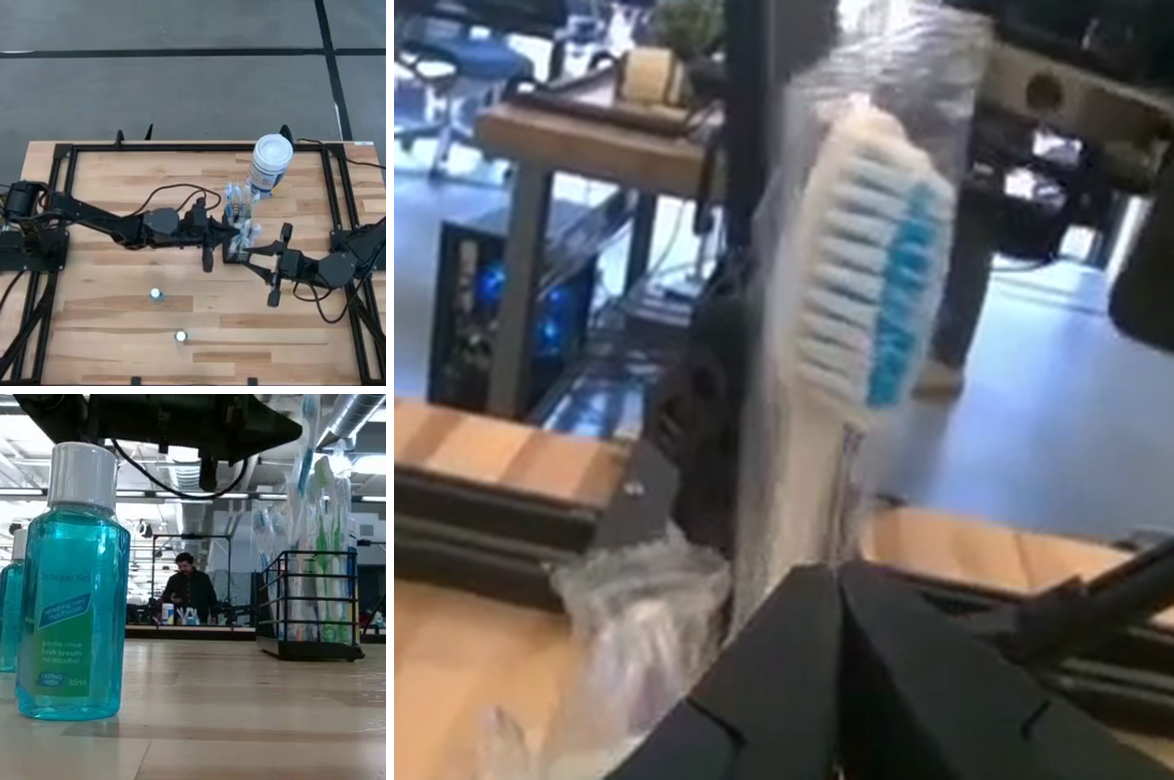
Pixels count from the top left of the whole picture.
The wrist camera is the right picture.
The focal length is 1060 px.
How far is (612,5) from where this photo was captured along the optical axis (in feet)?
12.476

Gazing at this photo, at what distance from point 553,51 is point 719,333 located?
3701mm

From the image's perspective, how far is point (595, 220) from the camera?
8.006 feet

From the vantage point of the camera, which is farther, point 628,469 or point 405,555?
point 628,469

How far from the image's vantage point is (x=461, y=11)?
3.815 metres

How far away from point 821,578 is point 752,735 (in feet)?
0.114

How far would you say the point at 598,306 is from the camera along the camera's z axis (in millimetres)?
2754

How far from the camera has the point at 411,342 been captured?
283.4 centimetres

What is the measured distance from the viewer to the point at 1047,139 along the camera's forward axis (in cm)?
19.2

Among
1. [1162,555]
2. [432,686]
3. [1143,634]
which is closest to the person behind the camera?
[432,686]

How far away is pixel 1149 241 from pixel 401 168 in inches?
180.91

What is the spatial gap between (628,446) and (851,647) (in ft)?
1.883

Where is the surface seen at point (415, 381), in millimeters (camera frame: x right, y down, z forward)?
(-919, -20, 2604)

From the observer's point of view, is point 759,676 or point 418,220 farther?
point 418,220

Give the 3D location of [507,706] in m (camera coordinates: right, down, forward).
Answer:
(-0.112, 0.128, 0.423)

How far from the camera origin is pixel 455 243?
2237 millimetres

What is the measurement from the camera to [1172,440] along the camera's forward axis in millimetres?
3187
